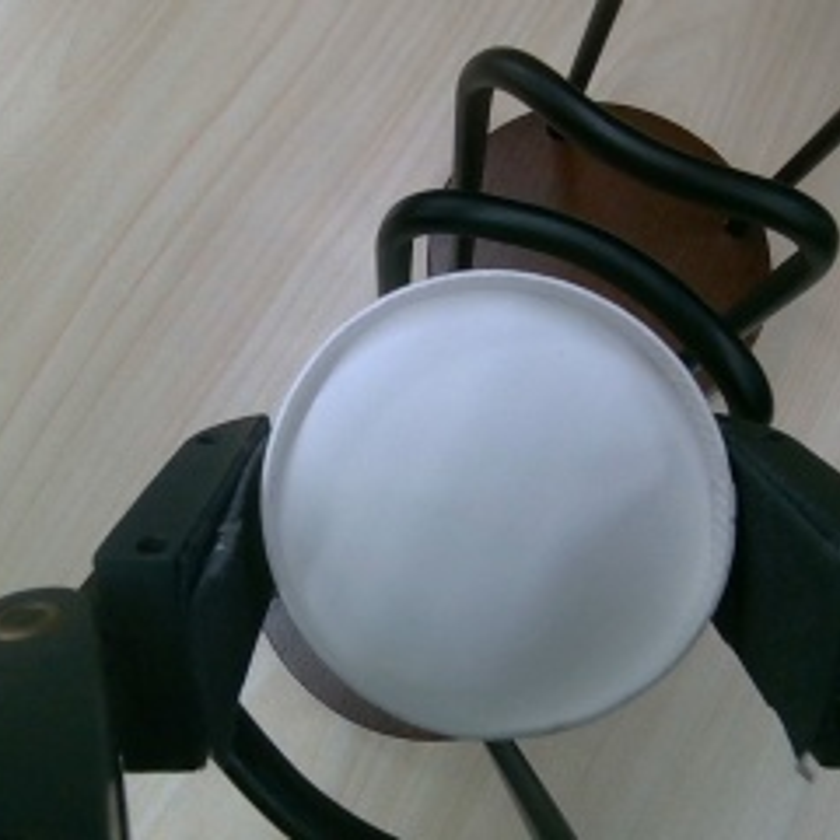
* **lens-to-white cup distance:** 0.082 metres.
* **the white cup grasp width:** 0.051 metres.
